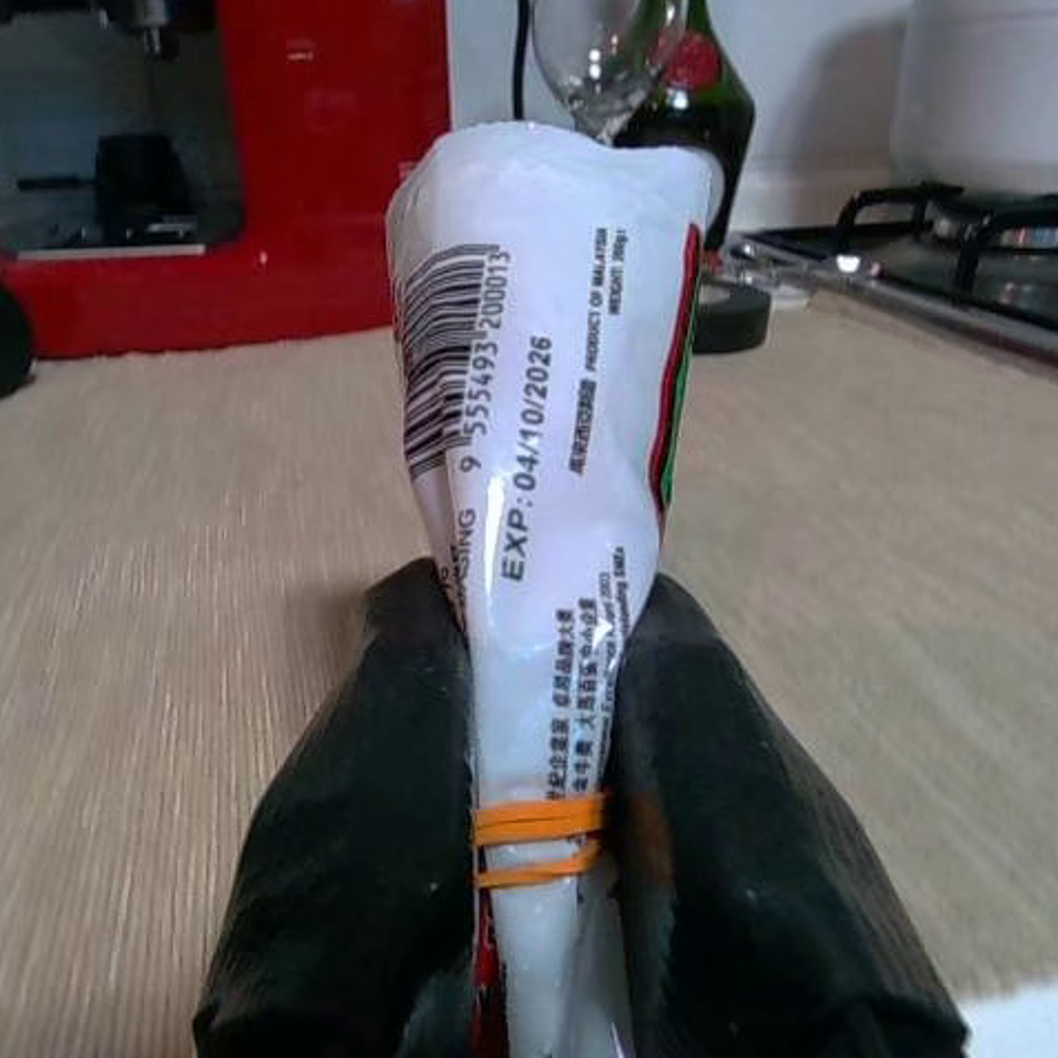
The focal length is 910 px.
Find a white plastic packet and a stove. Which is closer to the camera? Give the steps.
White plastic packet: at (542, 247), depth ~ 9.4 cm
Stove: at (1039, 258), depth ~ 45.2 cm
Compare the depths: 9.4 < 45.2
Closer to the camera: white plastic packet
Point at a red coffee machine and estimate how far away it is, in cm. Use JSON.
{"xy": [340, 103], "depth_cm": 37.1}
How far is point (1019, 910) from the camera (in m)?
0.122
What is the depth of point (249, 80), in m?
0.360
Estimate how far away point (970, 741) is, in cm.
15.1
